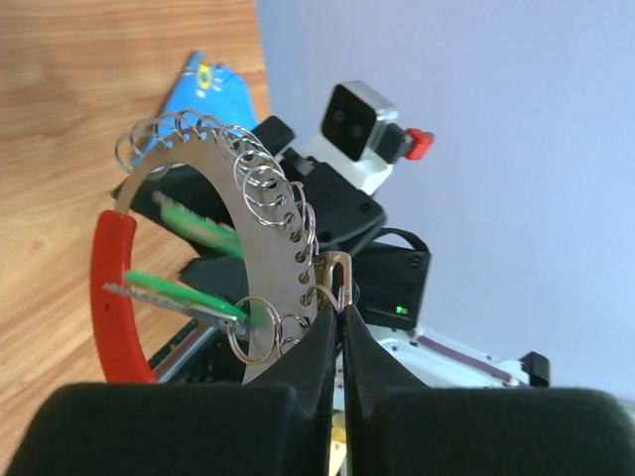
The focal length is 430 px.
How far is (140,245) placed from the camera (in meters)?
0.45

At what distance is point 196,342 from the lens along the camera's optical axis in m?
0.55

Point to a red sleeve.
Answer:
(114, 297)

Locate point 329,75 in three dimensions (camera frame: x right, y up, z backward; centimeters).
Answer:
(2.0, 25.0, -66.0)

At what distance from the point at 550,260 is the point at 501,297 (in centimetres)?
10.5

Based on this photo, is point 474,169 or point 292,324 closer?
point 292,324

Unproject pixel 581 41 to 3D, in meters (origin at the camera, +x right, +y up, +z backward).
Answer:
(0.332, 0.248, -0.517)

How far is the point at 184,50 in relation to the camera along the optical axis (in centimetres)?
48.5

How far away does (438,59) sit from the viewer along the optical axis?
1.941 ft

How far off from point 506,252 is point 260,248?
604 mm

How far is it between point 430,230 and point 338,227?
0.51 metres

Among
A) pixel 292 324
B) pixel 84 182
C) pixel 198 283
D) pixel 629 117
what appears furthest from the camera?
pixel 629 117

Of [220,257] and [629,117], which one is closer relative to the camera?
[220,257]

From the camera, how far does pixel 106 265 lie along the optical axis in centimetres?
19.3

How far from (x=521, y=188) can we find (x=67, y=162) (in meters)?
0.57

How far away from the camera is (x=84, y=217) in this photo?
0.39 meters

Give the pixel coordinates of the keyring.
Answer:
(255, 213)

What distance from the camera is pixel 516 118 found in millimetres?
584

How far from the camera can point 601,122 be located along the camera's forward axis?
1.782ft
